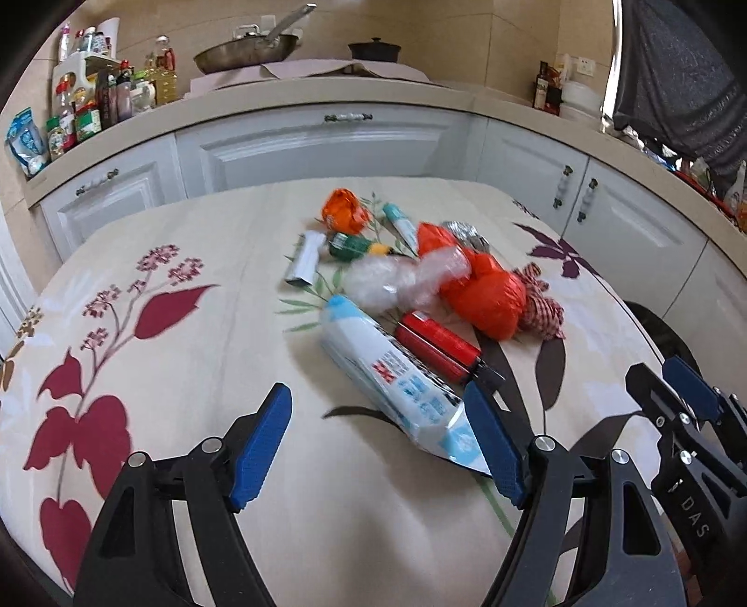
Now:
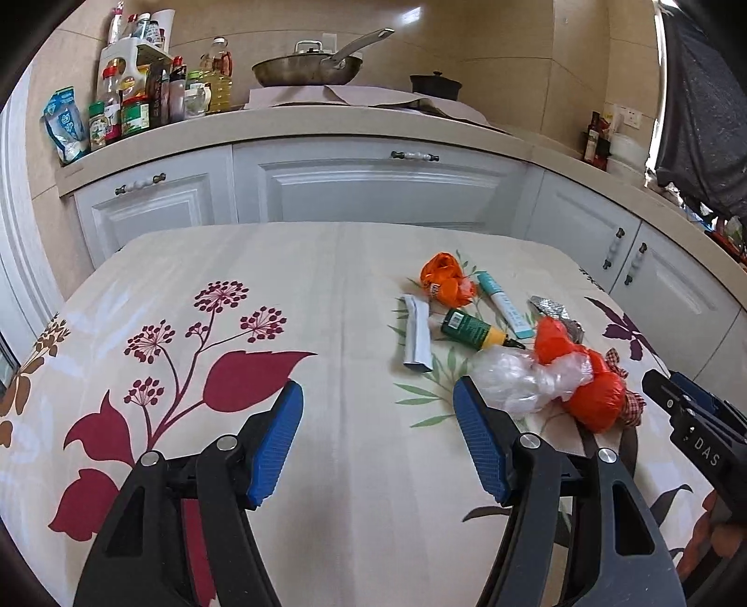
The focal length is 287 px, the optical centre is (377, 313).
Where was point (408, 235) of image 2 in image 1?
[328, 185]
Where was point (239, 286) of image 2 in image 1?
[173, 247]
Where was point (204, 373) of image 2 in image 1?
[137, 315]
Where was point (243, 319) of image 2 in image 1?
[171, 270]
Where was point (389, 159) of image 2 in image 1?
[323, 123]
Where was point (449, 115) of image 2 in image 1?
[381, 75]
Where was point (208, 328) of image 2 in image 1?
[145, 282]
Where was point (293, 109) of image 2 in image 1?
[228, 90]
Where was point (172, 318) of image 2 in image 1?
[119, 282]
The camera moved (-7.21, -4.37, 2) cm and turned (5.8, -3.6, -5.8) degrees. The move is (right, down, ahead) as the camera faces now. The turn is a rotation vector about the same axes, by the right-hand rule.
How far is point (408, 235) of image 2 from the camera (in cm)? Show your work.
In image 1: (328, 185)
Lens distortion: too large to triangulate
Depth ≈ 38.5 cm
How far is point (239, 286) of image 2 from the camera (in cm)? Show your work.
In image 1: (173, 247)
Lens distortion: too large to triangulate
Depth ≈ 26.3 cm
